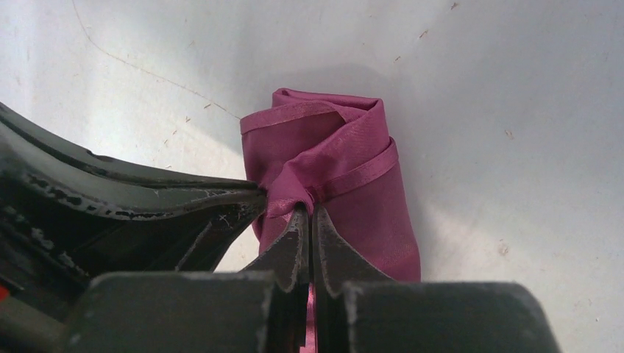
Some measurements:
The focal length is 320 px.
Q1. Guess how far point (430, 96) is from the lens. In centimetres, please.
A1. 14.4 cm

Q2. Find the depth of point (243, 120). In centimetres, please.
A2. 16.6 cm

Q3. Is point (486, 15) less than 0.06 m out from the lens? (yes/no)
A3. No

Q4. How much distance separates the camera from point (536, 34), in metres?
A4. 0.123 m

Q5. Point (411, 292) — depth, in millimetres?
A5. 32 mm

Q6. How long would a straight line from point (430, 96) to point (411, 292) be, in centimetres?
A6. 12.9 cm

